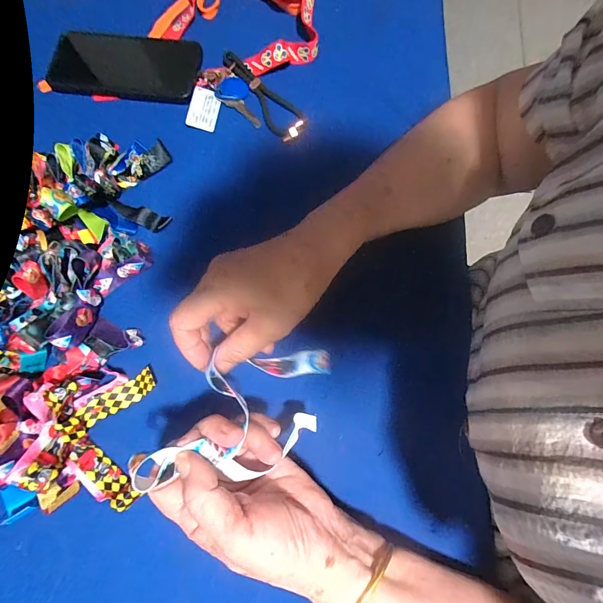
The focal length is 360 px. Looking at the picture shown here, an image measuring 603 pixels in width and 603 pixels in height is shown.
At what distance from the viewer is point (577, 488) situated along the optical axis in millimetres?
157

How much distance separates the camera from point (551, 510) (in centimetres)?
16.0

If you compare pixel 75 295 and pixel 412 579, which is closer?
pixel 412 579

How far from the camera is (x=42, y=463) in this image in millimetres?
277

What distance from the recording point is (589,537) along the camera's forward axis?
14.6 centimetres

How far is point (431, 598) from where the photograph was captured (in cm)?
24.2

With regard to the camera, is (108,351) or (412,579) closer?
(412,579)

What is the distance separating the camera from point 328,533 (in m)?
0.239

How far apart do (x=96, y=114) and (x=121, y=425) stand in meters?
0.339

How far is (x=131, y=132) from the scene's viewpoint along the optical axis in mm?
401

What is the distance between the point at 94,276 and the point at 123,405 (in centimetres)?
12.4

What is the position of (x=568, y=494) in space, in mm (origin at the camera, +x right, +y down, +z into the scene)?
(117, 85, 157)

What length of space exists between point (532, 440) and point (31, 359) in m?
0.383

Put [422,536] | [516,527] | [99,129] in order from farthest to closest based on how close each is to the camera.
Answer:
[99,129] → [422,536] → [516,527]

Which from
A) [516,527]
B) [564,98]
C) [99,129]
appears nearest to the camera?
[516,527]

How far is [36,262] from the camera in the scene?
315mm

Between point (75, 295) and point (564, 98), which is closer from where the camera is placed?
point (564, 98)

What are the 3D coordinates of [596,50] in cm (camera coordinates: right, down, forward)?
(17.2, -14.6, 20.8)

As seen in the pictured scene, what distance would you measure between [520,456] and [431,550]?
0.556 feet

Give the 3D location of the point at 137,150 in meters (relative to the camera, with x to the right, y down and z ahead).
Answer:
(-0.167, -0.153, 0.364)

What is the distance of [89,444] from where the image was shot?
0.312 m

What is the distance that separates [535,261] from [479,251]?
113.7 centimetres

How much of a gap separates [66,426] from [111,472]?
54mm
